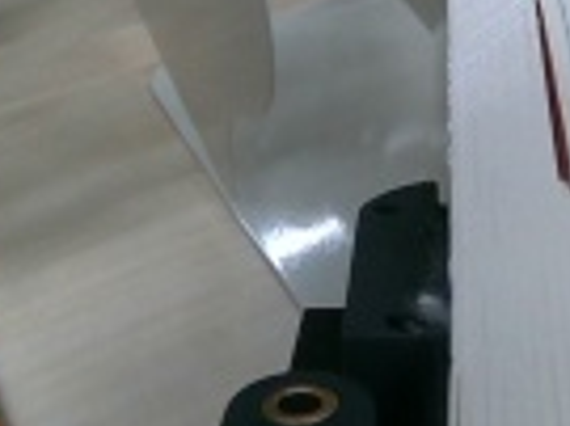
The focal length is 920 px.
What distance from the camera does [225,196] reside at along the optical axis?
0.861ft

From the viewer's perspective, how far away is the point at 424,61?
0.937 ft

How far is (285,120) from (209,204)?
0.116 feet

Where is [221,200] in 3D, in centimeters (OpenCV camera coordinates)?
(-1.7, -0.4, 26.2)

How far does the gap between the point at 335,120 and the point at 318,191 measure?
2.5 cm

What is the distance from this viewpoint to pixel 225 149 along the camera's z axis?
0.885 ft

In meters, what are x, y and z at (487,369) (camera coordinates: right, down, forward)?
(0.016, 0.012, 0.071)

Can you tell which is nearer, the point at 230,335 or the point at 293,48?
the point at 230,335

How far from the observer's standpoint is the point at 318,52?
287 mm

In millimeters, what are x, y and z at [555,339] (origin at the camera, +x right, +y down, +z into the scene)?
(22, 10, 72)

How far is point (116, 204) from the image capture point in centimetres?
26.2

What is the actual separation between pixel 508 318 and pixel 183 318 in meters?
0.18

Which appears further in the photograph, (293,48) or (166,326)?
(293,48)

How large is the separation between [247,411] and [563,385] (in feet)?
0.08

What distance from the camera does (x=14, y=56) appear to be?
0.29m

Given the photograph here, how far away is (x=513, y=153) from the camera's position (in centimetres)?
8.7

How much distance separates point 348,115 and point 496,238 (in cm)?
19.8

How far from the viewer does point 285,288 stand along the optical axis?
249 mm

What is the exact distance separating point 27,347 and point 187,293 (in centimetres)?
4.1

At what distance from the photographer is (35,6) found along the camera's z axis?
29.6 cm
